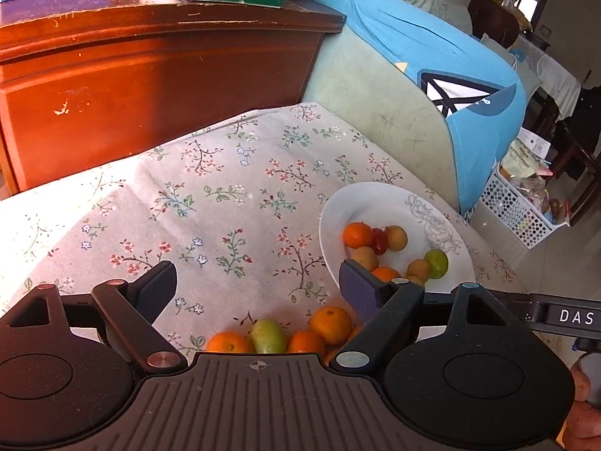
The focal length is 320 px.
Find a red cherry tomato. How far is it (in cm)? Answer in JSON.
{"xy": [379, 243], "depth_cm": 31.0}
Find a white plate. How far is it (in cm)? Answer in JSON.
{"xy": [375, 203], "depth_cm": 37.0}
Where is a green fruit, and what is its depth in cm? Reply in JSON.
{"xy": [266, 336], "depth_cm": 21.6}
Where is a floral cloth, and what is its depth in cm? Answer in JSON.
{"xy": [228, 202], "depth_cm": 33.3}
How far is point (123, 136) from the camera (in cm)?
33.0
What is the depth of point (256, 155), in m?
0.394
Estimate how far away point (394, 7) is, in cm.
37.6
